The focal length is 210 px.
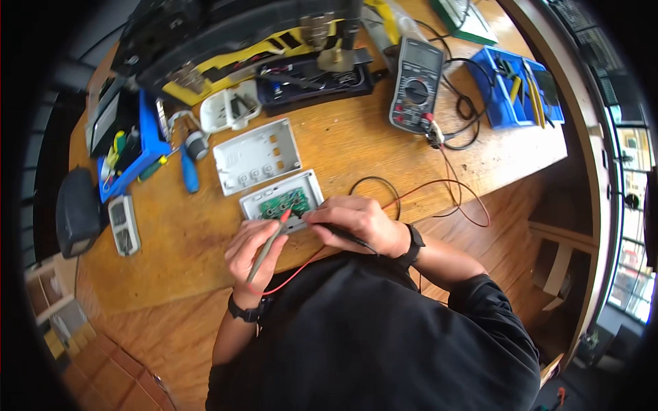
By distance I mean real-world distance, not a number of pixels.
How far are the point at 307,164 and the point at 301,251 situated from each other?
154 mm

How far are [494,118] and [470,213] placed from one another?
3.786 ft

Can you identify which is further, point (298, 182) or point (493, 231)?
point (493, 231)

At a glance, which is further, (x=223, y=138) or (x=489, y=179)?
(x=489, y=179)

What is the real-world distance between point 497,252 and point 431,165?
1.60 m

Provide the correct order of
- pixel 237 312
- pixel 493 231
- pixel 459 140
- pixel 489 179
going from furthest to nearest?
pixel 493 231 → pixel 489 179 → pixel 459 140 → pixel 237 312

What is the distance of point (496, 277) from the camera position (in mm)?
1456

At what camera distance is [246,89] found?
30.2cm

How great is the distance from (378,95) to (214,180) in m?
0.34

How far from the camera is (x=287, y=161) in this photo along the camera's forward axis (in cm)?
33.9

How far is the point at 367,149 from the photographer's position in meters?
0.35

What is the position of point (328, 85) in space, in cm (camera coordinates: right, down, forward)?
(-2.1, -21.8, 29.0)

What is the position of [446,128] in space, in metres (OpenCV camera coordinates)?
(0.211, -0.185, 0.359)

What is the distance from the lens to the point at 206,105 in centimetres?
28.2

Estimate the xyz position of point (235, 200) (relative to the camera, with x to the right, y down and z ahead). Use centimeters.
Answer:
(-19.3, -3.4, 34.4)

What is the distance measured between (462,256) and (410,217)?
5.10 inches

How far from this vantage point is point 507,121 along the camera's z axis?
1.024 ft

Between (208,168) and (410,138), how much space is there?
0.38 m

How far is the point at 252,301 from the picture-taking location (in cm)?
32.5

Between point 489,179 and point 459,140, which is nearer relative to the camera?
point 459,140

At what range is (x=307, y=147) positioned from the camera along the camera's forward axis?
0.34m

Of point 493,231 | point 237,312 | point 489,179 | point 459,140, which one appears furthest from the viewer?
point 493,231

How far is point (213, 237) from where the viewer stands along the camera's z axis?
1.151 ft
